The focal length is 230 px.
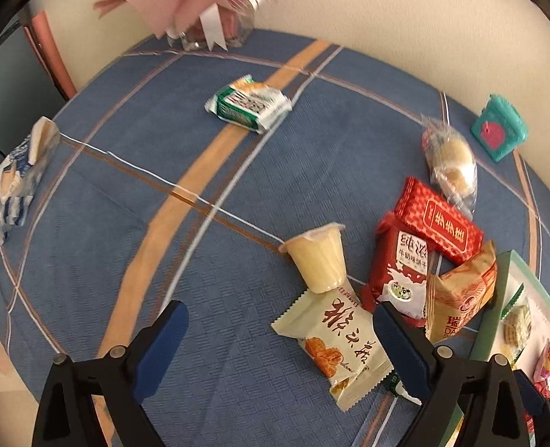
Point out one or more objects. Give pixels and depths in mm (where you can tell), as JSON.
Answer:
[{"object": "cream pack", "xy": [340, 343], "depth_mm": 132}, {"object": "red milk-biscuit pack", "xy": [402, 271], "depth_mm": 138}, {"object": "blue-white wrapper", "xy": [17, 178]}, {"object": "jelly cup", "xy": [319, 260], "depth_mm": 136}, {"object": "green-white pack", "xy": [248, 104], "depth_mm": 201}]

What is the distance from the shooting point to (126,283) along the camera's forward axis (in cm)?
15.8

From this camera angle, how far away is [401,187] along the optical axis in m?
0.20

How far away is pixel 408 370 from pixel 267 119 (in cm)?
21.4

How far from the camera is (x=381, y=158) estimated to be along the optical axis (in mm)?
210

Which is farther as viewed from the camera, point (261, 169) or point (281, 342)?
point (261, 169)

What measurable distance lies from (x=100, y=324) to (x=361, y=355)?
0.21 m

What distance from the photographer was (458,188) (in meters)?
0.17

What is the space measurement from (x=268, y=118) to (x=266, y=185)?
0.07 metres

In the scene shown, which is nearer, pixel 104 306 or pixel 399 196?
pixel 104 306

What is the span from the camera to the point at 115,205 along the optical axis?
0.18 m

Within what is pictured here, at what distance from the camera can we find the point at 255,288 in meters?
0.16

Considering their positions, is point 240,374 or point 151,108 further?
point 151,108

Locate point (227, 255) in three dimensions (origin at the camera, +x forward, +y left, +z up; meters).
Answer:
(0.171, 0.036, -0.023)

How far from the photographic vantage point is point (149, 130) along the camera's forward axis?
22.1cm

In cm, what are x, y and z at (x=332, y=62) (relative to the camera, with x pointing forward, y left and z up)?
(28.1, -8.5, 24.3)

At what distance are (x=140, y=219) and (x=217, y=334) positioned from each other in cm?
11.7

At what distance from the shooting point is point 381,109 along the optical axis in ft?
0.79
